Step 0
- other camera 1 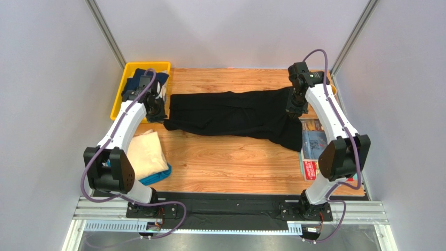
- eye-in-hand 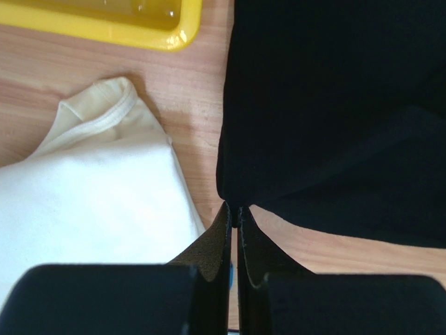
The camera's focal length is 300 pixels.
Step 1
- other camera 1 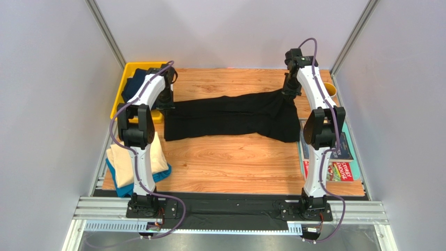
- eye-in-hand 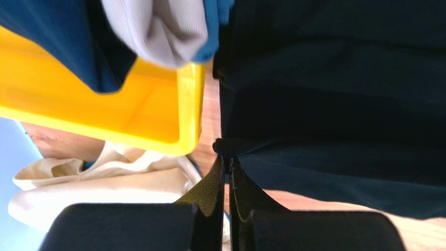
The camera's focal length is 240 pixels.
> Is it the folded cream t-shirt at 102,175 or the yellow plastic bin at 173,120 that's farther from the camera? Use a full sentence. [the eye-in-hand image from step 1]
Comparing the yellow plastic bin at 173,120 and the folded cream t-shirt at 102,175, the more distant object is the folded cream t-shirt.
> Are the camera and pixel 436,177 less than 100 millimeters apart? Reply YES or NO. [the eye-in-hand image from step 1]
NO
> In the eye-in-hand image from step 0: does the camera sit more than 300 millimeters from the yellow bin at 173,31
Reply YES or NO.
NO
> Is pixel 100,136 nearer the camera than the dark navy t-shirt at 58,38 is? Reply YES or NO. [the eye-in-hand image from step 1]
NO
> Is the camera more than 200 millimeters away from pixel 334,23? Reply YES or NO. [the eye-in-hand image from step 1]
NO
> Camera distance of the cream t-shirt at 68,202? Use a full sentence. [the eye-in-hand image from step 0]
Along the camera's viewing axis, the cream t-shirt at 68,202 is 229 millimeters out.
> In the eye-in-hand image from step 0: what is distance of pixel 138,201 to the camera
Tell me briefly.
The camera sees pixel 138,201 at a depth of 236 millimeters.
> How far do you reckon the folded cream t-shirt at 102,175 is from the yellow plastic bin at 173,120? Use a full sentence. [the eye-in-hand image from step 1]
The yellow plastic bin at 173,120 lies at a distance from the folded cream t-shirt at 102,175 of about 136 millimeters.
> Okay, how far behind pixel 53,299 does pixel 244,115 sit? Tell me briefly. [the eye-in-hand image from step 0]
The extra depth of pixel 244,115 over pixel 53,299 is 222 millimeters.
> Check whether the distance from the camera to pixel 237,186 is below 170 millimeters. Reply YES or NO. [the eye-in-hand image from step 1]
YES
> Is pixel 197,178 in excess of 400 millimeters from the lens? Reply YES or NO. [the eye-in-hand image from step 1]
NO
